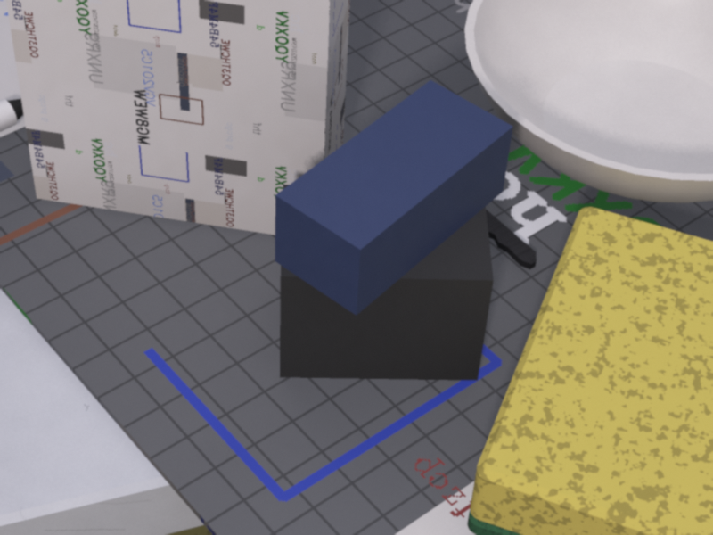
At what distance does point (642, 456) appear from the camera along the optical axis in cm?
38.4

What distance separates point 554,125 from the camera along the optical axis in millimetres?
510

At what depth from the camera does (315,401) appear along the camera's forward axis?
1.402 feet

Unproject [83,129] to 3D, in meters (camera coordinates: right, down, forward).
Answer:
(-0.083, -0.042, 0.454)

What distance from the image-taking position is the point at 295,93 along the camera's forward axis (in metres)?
0.43

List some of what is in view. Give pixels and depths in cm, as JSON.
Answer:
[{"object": "block", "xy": [390, 195], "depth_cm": 39.0}]

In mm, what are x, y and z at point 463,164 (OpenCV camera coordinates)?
(29, -28, 399)

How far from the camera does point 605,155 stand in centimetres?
50.0

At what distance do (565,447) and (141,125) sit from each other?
16.2 centimetres

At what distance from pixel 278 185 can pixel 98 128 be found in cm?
5.7

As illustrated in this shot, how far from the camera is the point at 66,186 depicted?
1.552 ft

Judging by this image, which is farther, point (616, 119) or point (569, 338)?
point (616, 119)

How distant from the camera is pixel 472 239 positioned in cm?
41.5

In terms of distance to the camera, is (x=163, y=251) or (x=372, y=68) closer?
(x=163, y=251)

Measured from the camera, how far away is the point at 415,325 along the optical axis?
1.370 ft

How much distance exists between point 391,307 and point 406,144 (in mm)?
45

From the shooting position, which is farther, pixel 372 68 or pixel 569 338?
pixel 372 68

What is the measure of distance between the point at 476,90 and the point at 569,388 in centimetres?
16.1
